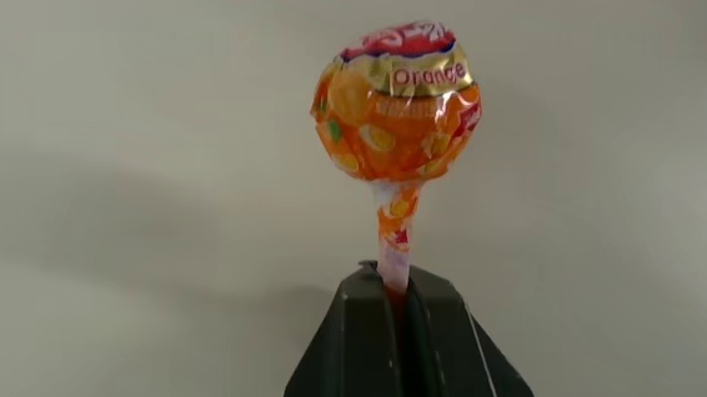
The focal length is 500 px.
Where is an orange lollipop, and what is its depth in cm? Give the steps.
Pixel: (395, 101)
Edges: (348, 174), (481, 108)
Apparent span = √((481 - 348)² + (174 - 108)²) = 148 px
Actual span ≈ 2.4 cm
Distance from the camera = focal length × actual span / apparent span = 500 × 2.4 / 148 = 8.1 cm
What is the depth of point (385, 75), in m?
0.075
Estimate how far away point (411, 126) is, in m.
0.074
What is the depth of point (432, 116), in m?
0.074
